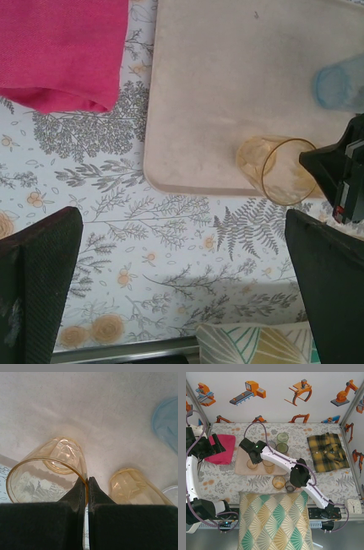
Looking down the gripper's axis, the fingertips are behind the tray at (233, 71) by 27.7 cm.
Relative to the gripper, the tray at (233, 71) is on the right.
